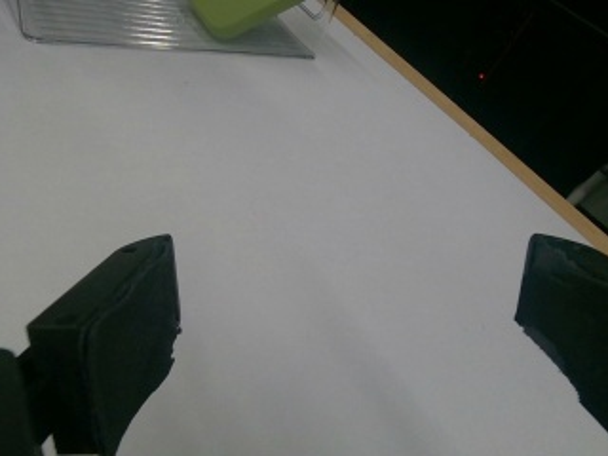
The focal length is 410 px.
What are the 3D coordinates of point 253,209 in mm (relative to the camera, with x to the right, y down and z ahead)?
(-29, -10, 240)

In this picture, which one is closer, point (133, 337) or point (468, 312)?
point (133, 337)

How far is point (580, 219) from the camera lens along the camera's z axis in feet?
1.407

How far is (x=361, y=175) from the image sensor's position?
0.305 m

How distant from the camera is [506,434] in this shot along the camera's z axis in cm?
20.0

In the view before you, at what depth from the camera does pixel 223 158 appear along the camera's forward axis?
0.260 metres

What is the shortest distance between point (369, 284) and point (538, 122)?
1656mm

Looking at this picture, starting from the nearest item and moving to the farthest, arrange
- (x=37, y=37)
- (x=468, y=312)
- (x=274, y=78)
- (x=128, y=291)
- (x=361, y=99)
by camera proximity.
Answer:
1. (x=128, y=291)
2. (x=468, y=312)
3. (x=37, y=37)
4. (x=274, y=78)
5. (x=361, y=99)

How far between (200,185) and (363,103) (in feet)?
0.691

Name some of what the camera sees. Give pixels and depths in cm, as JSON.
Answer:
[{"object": "tray", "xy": [137, 23], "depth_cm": 33.1}]

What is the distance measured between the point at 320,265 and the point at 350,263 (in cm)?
2.0

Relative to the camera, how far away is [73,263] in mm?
178

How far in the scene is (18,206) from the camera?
0.186 metres

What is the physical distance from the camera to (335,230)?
253 millimetres

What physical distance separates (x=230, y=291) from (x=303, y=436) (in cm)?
7.1

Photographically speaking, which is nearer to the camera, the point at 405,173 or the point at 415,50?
the point at 405,173

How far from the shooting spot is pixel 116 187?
0.703 ft

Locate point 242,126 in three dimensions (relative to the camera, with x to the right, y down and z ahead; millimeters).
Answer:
(-43, -72, 291)
